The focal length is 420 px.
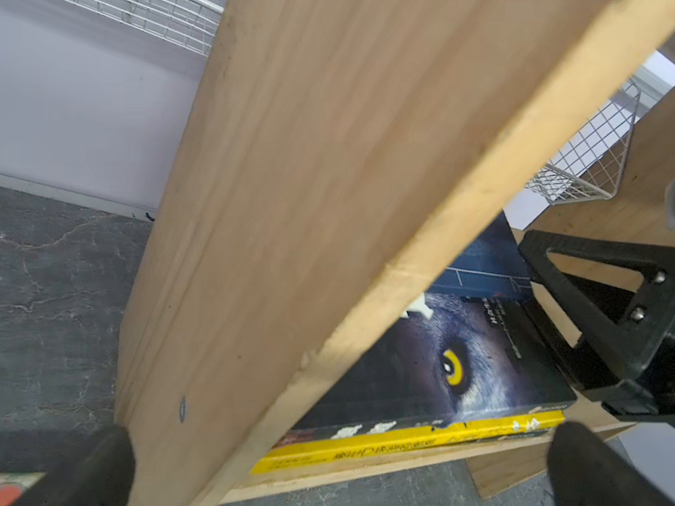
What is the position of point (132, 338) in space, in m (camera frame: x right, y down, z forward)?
(-0.160, 0.061, 0.335)

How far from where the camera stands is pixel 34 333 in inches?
14.73

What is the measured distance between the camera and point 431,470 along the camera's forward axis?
1.629 feet

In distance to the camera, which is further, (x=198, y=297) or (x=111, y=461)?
(x=198, y=297)

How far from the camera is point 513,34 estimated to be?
63 millimetres

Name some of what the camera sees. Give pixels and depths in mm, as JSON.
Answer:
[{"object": "yellow book", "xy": [406, 443], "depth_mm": 206}]

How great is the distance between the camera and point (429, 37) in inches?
3.16

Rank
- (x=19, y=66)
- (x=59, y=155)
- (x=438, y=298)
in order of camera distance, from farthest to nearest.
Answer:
1. (x=59, y=155)
2. (x=19, y=66)
3. (x=438, y=298)

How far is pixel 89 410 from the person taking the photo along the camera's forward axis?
14.26 inches

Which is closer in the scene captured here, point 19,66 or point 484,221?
point 484,221

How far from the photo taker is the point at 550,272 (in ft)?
0.76

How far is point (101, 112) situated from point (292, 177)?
15.80 inches

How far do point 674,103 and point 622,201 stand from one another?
0.09 metres

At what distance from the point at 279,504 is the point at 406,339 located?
258mm

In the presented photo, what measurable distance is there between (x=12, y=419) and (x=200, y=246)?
0.26 metres

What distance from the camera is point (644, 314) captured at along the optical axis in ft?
0.67

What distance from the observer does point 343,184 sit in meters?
0.10

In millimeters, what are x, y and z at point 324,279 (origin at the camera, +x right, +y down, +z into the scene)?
(-3, 6, 105)
